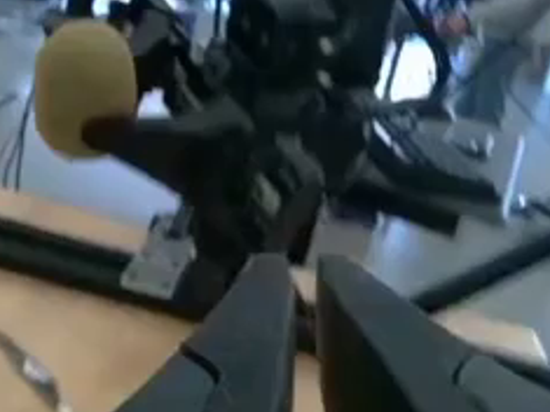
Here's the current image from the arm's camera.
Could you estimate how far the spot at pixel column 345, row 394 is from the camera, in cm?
8.9 centimetres

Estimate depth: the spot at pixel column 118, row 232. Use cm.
82.3 centimetres

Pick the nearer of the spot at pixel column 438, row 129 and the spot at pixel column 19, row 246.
the spot at pixel column 19, row 246

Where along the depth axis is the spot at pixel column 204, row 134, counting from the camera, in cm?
37.4 centimetres

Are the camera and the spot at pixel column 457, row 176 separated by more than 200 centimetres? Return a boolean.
false

